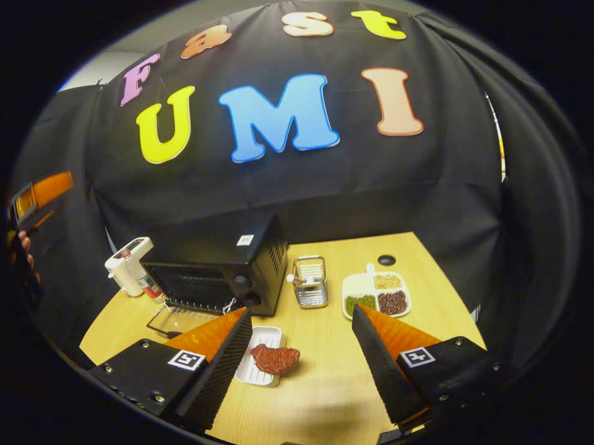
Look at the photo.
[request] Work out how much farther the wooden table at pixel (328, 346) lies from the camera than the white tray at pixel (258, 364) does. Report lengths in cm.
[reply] Estimated 6.1 cm.
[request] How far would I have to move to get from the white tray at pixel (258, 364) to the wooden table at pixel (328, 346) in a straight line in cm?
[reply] Best guess: 14.0 cm.
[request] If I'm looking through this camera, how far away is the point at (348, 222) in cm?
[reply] The camera is 61.4 cm from the point at (348, 222).
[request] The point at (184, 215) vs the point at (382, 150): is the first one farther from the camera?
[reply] yes
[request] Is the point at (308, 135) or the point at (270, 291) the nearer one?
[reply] The closer one is the point at (270, 291).
